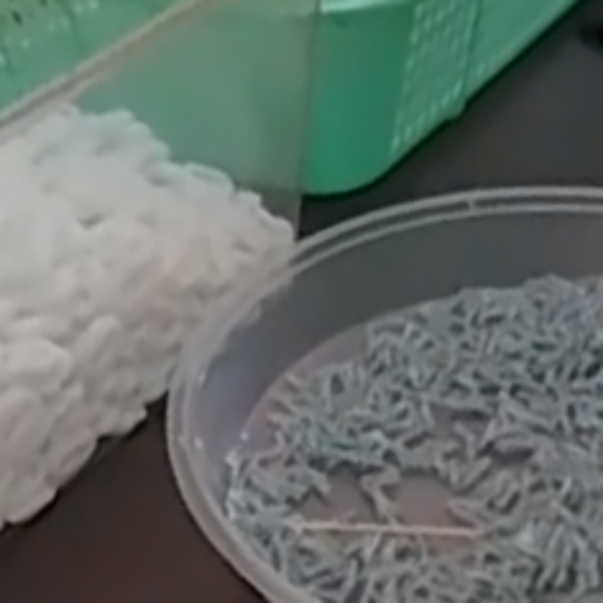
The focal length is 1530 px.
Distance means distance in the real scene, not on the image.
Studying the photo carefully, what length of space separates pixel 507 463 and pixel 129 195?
0.17m

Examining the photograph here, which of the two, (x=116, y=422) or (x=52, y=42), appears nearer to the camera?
(x=116, y=422)

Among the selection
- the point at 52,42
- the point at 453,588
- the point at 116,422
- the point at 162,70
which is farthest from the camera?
the point at 52,42

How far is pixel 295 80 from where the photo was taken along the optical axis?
573mm

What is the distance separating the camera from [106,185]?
549 millimetres

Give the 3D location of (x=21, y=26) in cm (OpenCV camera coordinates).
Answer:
(-12.1, -11.8, 66.3)

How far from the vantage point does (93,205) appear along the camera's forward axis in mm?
531

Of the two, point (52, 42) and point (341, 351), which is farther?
point (52, 42)

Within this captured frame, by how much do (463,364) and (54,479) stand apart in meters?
0.14

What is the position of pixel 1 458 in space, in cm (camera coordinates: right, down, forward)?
(-8.9, 4.7, 44.9)

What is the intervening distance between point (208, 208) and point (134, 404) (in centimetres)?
8.9

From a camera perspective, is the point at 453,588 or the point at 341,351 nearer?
the point at 453,588

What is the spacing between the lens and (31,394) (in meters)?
0.46

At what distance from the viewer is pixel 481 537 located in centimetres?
45.1

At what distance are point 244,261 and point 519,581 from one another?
16.9cm

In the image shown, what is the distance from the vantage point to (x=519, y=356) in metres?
0.53

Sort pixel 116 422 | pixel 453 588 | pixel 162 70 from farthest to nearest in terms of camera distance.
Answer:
pixel 162 70, pixel 116 422, pixel 453 588

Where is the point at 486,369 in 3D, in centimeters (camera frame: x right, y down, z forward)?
(6.3, 2.3, 52.1)

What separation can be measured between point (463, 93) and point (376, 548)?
0.29m

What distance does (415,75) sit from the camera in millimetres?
629

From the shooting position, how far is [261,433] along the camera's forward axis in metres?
0.50

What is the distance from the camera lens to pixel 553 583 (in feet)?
1.42

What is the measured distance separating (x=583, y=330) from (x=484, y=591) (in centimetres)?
12.8
